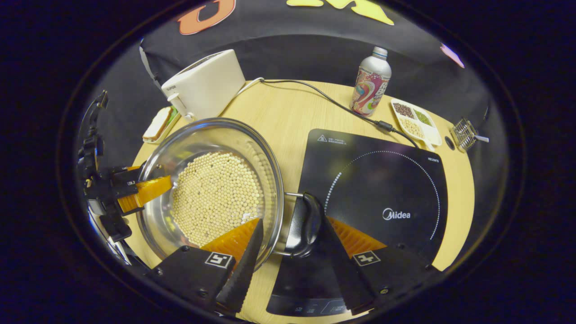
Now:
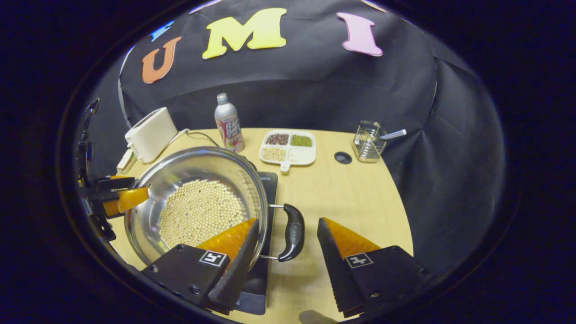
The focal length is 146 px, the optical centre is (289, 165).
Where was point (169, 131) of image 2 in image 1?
[238, 77]
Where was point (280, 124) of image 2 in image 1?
hidden
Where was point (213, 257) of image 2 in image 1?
on the gripper
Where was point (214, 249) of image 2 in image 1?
on the gripper
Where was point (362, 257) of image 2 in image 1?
on the gripper
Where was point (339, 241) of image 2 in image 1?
on the gripper
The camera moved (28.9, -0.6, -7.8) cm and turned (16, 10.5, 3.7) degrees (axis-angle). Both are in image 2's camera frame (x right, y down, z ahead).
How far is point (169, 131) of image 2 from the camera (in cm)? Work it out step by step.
Same point in image 1: (238, 77)
Lens distortion: too large to triangulate
Depth ≈ 46.5 cm
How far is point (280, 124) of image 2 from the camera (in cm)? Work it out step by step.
Same point in image 1: hidden, so can't triangulate
Depth ≈ 62.1 cm
